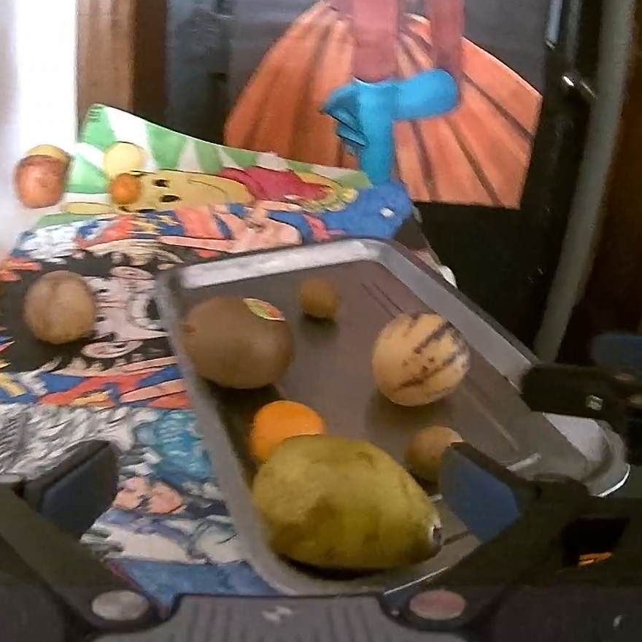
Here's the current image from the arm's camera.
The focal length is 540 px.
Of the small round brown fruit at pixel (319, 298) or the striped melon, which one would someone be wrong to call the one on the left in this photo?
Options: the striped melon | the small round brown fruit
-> the striped melon
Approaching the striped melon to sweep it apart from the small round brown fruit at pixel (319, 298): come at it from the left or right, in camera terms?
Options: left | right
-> left
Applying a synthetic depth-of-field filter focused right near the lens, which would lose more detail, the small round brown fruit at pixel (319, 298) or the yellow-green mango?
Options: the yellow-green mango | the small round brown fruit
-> the small round brown fruit
